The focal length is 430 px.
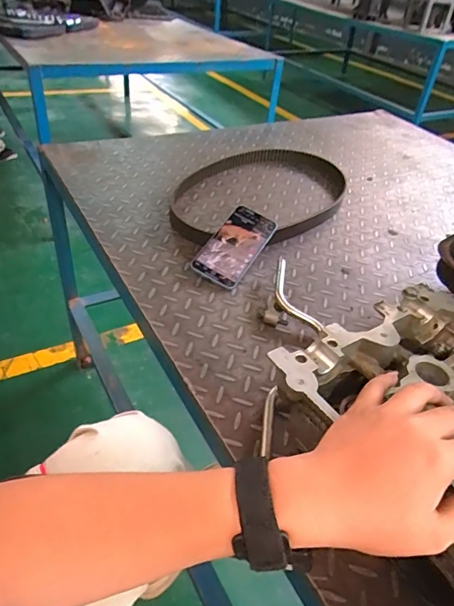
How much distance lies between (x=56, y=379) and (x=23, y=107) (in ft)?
6.178

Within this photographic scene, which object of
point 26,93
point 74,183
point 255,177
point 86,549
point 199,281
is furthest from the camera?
point 26,93

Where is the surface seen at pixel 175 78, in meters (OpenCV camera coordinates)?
(-0.271, -1.168, 2.263)

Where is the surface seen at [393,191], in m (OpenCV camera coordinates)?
(0.348, -0.234, 0.907)

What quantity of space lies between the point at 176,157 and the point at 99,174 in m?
0.167

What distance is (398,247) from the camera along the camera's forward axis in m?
0.767

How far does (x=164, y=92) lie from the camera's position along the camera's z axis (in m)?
2.398

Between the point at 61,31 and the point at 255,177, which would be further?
the point at 61,31

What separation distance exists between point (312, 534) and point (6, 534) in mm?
186

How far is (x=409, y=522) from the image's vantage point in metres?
0.255

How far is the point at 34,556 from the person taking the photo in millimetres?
257

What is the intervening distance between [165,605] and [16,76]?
2425mm

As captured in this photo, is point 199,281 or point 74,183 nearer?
point 199,281

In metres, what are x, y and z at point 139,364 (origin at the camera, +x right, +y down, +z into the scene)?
(-0.268, 0.188, 1.319)

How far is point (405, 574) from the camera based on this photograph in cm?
36.9

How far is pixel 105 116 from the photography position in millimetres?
2561

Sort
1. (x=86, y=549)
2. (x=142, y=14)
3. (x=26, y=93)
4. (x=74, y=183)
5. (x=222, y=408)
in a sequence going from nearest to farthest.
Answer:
(x=86, y=549)
(x=222, y=408)
(x=74, y=183)
(x=142, y=14)
(x=26, y=93)

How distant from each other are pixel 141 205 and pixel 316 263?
322mm

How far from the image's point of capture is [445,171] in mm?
958

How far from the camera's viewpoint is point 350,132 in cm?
108.2

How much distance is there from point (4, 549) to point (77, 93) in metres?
2.634

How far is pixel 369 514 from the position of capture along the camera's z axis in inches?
10.24

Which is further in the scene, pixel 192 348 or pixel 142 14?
pixel 142 14
